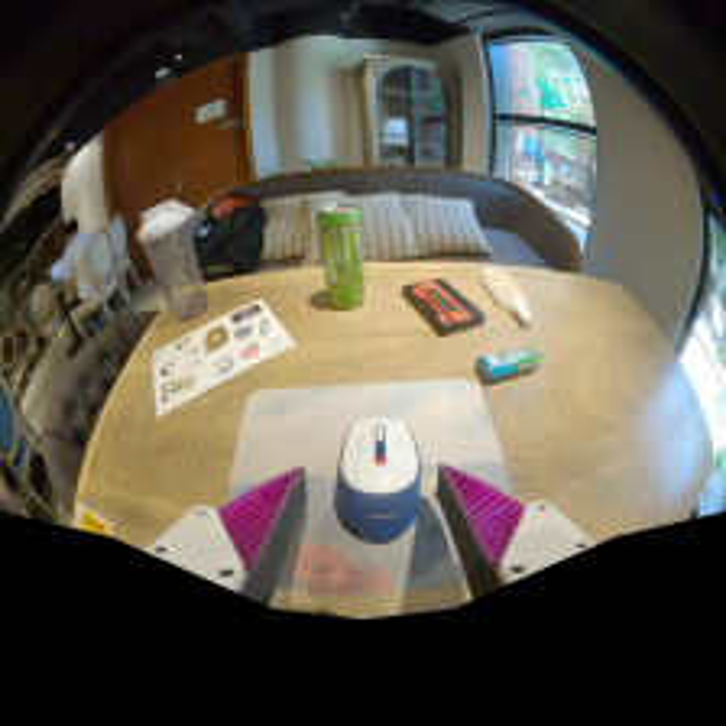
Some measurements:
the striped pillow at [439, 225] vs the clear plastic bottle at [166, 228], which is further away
The striped pillow
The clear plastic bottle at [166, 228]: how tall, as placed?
20.2 cm
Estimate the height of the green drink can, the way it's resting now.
14.9 cm
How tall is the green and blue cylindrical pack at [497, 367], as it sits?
2.3 cm
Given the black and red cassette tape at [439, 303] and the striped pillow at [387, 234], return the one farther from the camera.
The striped pillow
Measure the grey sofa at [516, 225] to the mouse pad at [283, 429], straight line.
149.1 cm
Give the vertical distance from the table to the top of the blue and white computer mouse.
4.9 cm
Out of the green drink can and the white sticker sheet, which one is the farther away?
The white sticker sheet
